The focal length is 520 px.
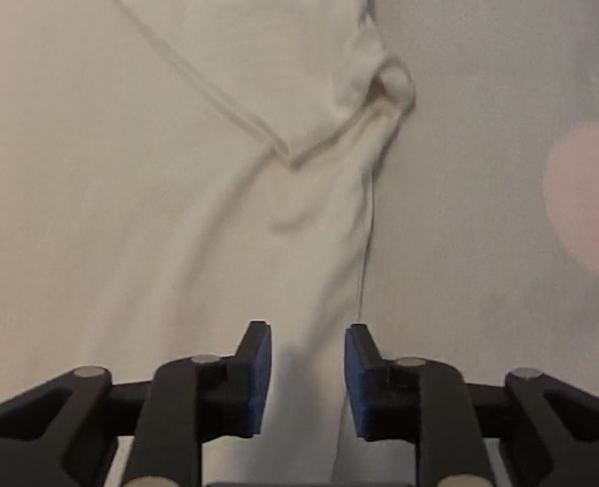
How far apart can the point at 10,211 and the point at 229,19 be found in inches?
5.48

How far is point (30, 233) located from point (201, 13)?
0.133 m

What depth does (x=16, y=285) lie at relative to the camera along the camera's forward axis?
0.716ft

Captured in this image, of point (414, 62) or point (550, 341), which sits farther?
point (414, 62)

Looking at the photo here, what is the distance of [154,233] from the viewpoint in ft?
0.711

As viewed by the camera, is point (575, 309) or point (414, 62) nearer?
point (575, 309)

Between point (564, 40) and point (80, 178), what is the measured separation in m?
0.239

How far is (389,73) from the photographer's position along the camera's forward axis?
209 millimetres

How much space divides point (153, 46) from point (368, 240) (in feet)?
0.453

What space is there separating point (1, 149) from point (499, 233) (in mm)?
236

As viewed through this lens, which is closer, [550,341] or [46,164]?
[550,341]

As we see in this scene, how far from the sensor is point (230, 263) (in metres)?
0.211

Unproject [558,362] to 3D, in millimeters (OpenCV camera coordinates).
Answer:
(103, 49, 192)

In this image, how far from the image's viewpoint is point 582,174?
0.679 ft

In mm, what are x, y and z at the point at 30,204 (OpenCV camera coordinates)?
(-125, -17, 226)

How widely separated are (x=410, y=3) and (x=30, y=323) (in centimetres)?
23.1

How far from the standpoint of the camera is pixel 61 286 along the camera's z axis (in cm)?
21.6

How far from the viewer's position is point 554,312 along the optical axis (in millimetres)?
196

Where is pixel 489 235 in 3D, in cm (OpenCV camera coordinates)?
(7.7, -0.3, 20.6)

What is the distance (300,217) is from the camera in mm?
212

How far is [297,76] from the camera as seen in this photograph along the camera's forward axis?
223mm
